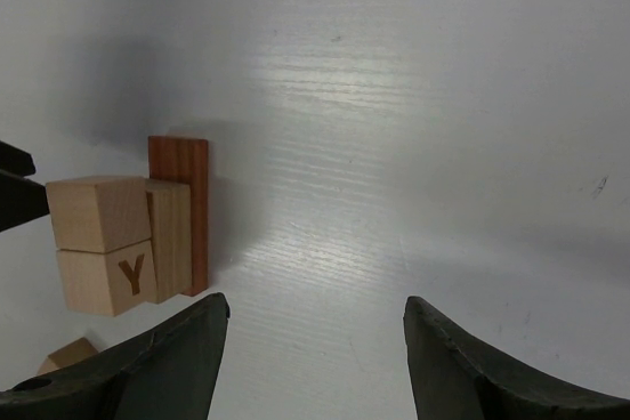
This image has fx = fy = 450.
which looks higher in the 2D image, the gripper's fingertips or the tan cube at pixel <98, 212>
The tan cube at pixel <98, 212>.
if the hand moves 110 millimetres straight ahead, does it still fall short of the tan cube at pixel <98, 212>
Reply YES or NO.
NO.
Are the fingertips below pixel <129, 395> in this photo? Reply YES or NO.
NO.
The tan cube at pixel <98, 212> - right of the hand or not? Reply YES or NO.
NO.
